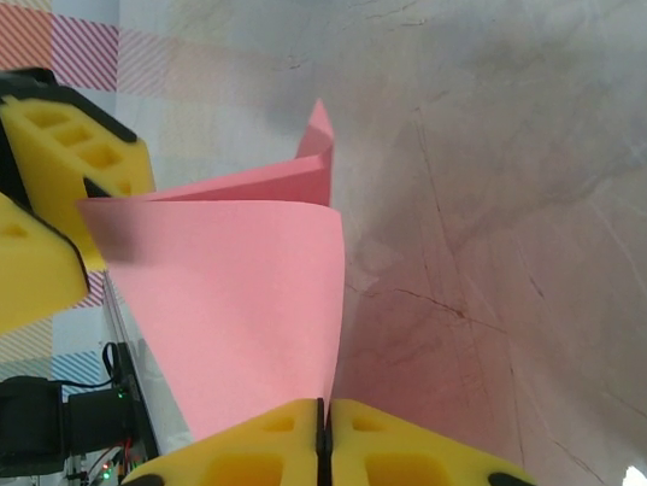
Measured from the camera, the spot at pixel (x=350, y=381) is 16.5 centimetres away.
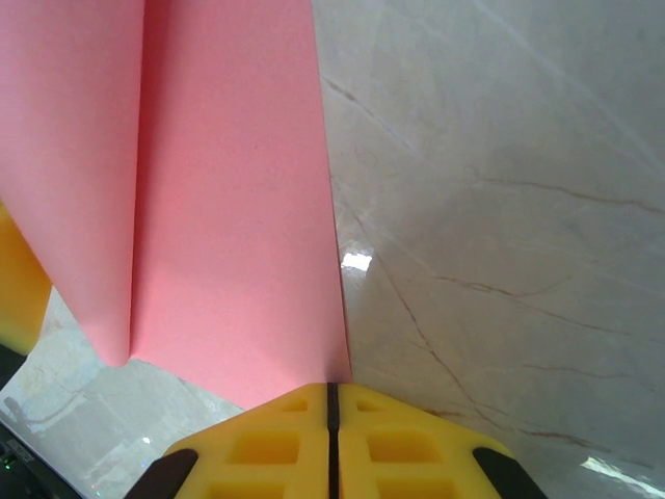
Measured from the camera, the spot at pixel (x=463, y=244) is 6.1 centimetres away.
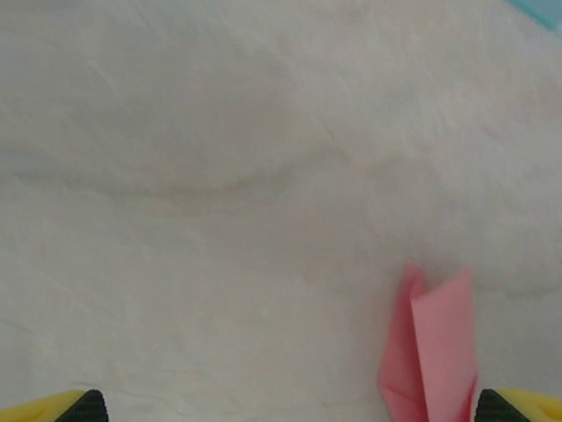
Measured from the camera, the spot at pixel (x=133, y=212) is 29.2 centimetres away.
